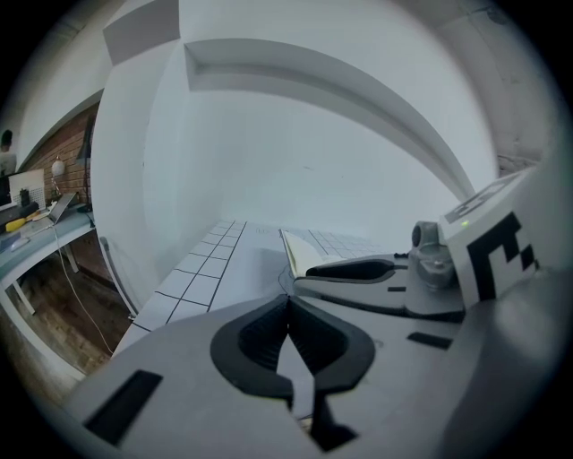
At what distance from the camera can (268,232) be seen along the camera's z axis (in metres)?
0.526

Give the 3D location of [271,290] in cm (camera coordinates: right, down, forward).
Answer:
(-3.0, 11.9, 25.1)

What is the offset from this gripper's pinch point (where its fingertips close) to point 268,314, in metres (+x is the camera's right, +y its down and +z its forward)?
(-0.019, -0.001, -0.035)

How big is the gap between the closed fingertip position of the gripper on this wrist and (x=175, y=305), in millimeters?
200

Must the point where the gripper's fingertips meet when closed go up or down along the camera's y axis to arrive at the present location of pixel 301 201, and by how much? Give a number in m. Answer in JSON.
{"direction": "up", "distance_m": 0.181}

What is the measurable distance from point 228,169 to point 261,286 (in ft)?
1.593

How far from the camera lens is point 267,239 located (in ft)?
1.531

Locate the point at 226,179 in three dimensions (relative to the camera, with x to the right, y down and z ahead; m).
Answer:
(-0.257, -0.210, 0.525)

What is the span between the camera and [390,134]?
1.785 ft

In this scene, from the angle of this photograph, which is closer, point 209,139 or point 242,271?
point 242,271

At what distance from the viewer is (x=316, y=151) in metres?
0.541

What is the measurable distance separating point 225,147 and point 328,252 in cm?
57.9

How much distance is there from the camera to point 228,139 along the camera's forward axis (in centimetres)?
47.0

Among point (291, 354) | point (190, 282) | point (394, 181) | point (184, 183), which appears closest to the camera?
point (291, 354)

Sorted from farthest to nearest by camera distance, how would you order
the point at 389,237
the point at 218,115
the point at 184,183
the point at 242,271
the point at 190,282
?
the point at 389,237
the point at 184,183
the point at 218,115
the point at 242,271
the point at 190,282

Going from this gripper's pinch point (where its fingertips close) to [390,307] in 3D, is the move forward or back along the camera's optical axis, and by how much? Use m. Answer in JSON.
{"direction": "back", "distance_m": 0.051}

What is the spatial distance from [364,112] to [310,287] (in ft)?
2.714

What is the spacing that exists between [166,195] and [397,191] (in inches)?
46.44

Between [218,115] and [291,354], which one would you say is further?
[218,115]

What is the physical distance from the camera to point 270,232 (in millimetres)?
531

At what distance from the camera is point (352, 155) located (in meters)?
0.565

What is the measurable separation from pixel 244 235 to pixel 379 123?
0.858 m

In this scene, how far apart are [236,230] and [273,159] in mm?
330

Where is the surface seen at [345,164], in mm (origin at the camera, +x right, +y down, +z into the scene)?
(276, -307, 576)

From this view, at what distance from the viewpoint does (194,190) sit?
51.5cm

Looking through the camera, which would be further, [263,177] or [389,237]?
[389,237]

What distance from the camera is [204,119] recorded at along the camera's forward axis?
1.376 feet
